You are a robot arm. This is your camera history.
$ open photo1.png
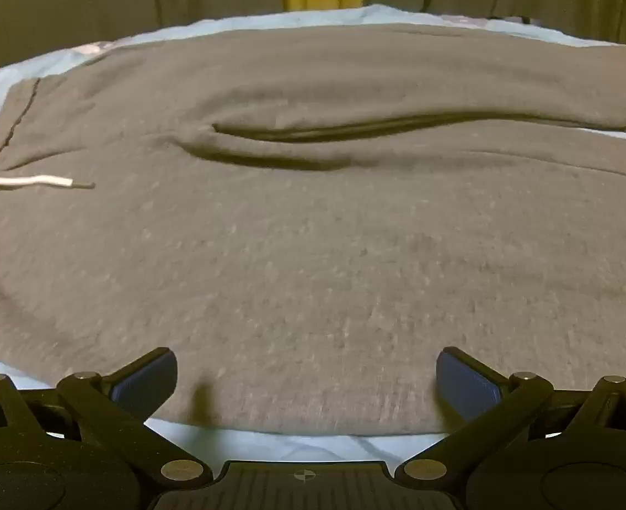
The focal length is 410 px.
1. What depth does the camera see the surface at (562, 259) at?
9.2in.
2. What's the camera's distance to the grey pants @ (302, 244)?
9.4in.
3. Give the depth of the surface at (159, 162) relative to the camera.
11.2in.
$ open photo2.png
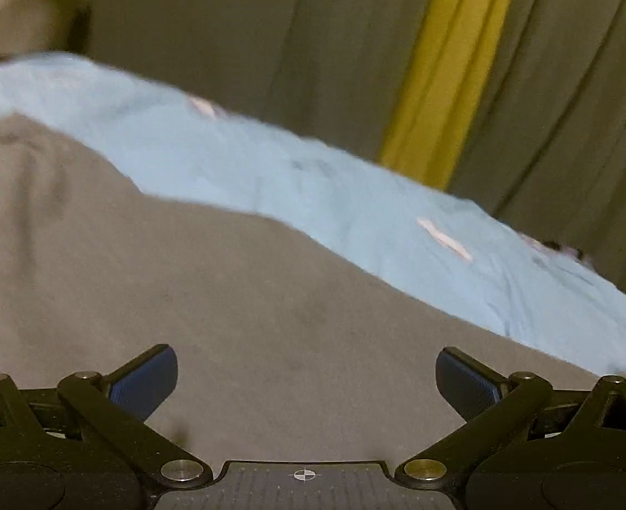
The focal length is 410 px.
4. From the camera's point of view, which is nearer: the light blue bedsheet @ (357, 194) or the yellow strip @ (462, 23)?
The light blue bedsheet.
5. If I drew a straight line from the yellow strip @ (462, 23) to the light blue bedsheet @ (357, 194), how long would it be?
33.9in.
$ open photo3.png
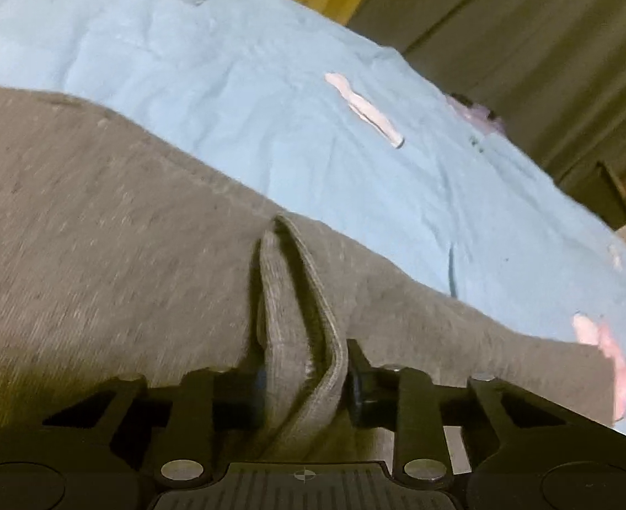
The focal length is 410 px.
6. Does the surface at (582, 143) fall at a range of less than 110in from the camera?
Yes.
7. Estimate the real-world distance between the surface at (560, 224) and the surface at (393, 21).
32.9in.
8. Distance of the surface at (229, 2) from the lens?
13.2in.
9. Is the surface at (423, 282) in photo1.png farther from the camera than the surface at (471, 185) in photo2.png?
No.
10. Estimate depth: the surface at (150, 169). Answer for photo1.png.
11.0in.
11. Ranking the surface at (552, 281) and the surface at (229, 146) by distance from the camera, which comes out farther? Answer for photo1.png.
The surface at (229, 146).
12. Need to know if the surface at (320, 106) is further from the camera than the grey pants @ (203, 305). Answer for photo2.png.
Yes.
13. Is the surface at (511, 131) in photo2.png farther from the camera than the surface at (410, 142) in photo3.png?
Yes.
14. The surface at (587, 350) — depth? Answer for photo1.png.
7.6in.
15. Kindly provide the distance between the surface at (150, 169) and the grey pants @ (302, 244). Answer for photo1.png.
5.2in.
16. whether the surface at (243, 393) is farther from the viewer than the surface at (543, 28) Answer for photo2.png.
No.
